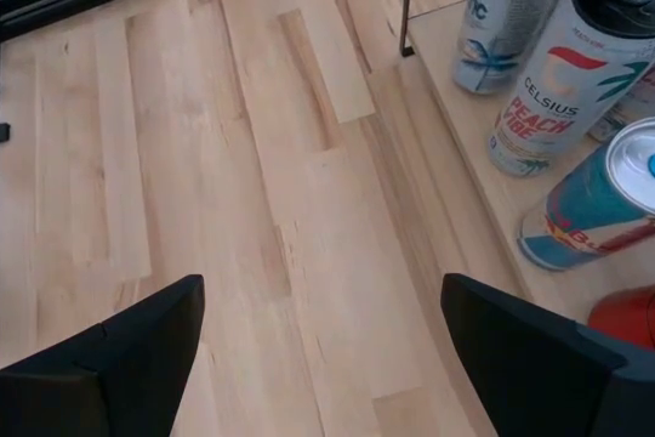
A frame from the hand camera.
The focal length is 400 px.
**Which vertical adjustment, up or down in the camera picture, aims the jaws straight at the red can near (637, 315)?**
Down, in the image.

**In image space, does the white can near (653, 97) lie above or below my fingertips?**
The white can near (653, 97) appears above the fingertips in the photo.

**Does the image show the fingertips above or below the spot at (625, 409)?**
The fingertips appear above the spot at (625, 409) in the image.

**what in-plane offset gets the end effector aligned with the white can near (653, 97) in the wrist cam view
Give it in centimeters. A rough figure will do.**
Translate 23 centimetres to the right and 4 centimetres up.

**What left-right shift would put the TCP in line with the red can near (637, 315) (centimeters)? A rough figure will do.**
19 centimetres to the right, approximately.

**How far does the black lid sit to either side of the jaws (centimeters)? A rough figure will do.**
15 centimetres to the right, approximately.

